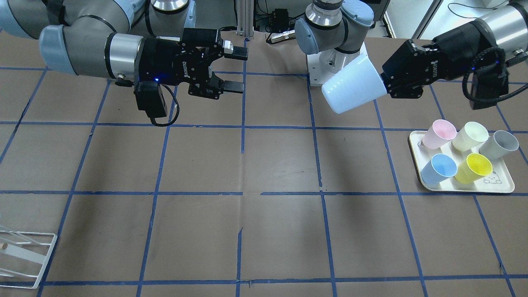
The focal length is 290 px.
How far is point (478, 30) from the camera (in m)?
0.413
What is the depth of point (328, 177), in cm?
89.1
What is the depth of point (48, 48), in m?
0.442
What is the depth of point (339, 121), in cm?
99.5
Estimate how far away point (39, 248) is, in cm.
74.8
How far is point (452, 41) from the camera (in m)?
0.421
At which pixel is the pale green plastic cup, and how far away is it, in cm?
(472, 133), 93.9 cm
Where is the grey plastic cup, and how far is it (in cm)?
(496, 146), 89.6 cm
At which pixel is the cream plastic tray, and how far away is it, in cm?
(446, 167), 86.8 cm
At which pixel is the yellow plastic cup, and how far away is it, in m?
(475, 166), 0.884 m
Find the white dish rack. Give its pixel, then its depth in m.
(17, 251), 0.638 m
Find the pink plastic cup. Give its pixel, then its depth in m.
(440, 132), 0.942 m
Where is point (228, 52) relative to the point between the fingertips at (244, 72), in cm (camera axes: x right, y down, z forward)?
-2.2, -1.7, -5.5
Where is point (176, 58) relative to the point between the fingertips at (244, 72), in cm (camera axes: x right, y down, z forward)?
-10.9, -1.1, -4.2
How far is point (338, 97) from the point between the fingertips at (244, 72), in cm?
17.0
